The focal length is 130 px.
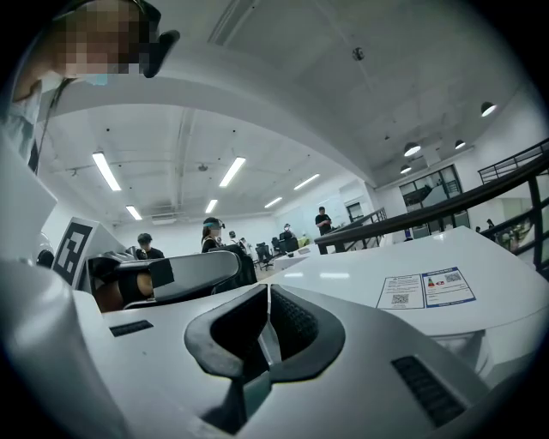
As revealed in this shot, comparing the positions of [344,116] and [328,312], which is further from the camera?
[344,116]

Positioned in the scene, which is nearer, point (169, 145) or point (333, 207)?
point (169, 145)

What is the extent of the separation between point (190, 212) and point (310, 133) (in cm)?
507.9

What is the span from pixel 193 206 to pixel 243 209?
208.1 centimetres

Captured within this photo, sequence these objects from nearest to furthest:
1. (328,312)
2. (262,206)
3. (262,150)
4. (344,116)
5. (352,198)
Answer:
(328,312) → (344,116) → (262,150) → (352,198) → (262,206)

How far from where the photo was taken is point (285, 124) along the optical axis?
1.124 meters

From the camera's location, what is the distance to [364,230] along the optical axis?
2.305 ft

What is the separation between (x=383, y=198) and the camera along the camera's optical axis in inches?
183.72

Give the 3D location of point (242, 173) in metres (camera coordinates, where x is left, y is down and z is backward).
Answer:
(1.042, -1.542, -4.131)

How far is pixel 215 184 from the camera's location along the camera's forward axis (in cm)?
427.1

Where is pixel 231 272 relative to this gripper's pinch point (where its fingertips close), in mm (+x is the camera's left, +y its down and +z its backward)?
(28, -9, 6)

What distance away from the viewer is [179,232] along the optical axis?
439.5 centimetres

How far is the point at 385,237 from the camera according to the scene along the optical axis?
2.960 meters

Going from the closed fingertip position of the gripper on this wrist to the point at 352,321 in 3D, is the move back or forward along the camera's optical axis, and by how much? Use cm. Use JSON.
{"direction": "back", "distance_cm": 5.8}

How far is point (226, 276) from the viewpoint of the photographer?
0.097 metres

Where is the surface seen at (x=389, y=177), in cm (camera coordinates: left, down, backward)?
(-481.6, -172.4, -413.6)

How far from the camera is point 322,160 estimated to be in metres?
4.513

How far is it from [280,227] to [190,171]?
156.38 inches

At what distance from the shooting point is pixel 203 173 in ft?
11.432

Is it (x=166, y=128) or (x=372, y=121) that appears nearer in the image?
(x=166, y=128)

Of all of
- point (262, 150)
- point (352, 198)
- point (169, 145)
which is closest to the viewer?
point (169, 145)

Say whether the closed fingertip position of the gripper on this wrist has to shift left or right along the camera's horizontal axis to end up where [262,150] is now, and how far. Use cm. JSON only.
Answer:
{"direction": "left", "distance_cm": 28.7}

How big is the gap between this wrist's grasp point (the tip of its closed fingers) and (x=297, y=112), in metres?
1.714

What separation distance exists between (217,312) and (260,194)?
573.4 cm

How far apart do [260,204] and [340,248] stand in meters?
5.059

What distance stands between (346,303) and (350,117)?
3.809m

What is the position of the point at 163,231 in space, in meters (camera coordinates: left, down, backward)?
(4.210, 0.443, -4.062)
